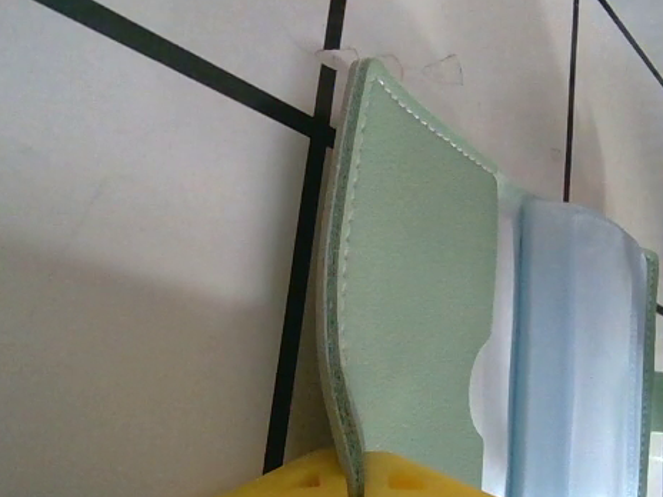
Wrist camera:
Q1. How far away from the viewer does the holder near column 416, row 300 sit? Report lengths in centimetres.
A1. 10.6 cm

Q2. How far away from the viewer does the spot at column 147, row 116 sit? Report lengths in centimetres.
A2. 8.1 cm

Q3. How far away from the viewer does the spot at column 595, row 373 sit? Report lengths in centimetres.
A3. 14.3 cm

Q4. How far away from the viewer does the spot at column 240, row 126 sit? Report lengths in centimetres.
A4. 9.1 cm

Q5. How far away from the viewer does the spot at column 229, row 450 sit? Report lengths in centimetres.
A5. 8.5 cm

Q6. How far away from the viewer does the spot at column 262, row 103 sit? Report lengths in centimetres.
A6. 9.5 cm

